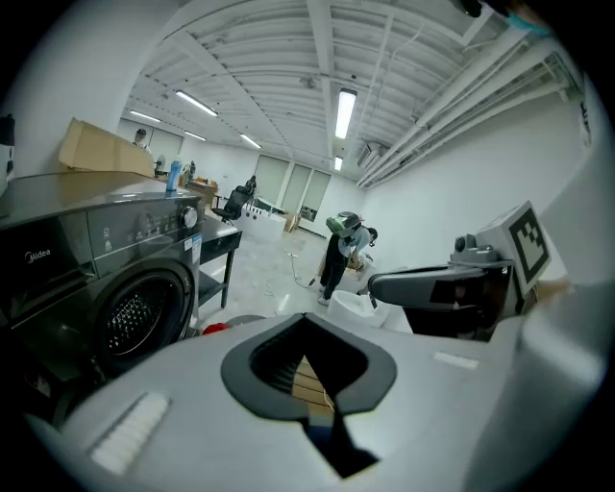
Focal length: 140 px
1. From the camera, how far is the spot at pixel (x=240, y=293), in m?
1.643
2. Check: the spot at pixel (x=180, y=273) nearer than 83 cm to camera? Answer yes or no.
Yes
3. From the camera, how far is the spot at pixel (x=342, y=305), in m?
1.467
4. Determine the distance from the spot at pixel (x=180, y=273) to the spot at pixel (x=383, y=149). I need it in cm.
364.3
